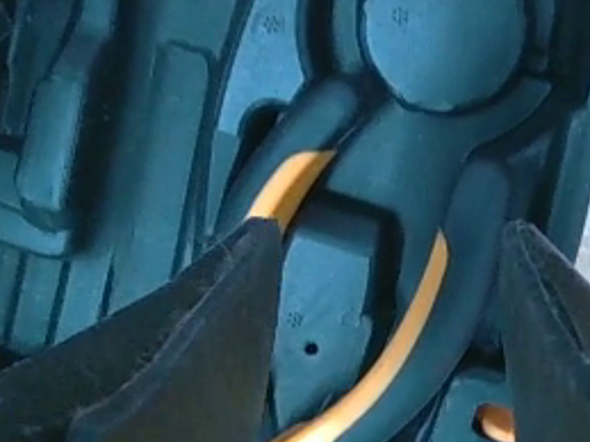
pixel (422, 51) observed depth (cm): 18.1
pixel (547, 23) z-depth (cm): 18.3
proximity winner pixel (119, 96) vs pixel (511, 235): pixel (511, 235)
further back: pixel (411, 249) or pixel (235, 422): pixel (411, 249)
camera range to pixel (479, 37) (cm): 17.7
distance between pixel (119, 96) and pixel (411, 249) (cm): 7.4
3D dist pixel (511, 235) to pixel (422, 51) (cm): 5.9
